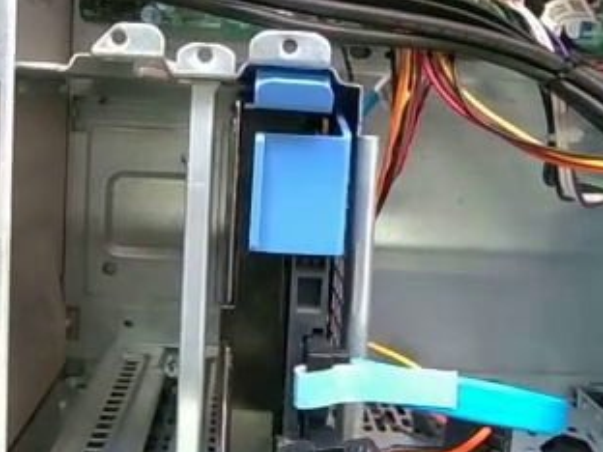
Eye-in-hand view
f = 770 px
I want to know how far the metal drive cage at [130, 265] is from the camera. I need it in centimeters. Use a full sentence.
The camera is separated from the metal drive cage at [130, 265] by 32.3 centimeters.
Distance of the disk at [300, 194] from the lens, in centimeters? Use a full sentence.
The disk at [300, 194] has a depth from the camera of 16.7 centimeters.
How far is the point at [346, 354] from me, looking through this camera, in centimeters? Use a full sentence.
The z-distance from the camera to the point at [346, 354] is 17.3 centimeters.
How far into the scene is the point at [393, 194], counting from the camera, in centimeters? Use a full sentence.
In camera coordinates, the point at [393, 194] has a depth of 33.0 centimeters.
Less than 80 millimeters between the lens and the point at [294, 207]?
No.
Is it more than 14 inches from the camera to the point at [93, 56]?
No.
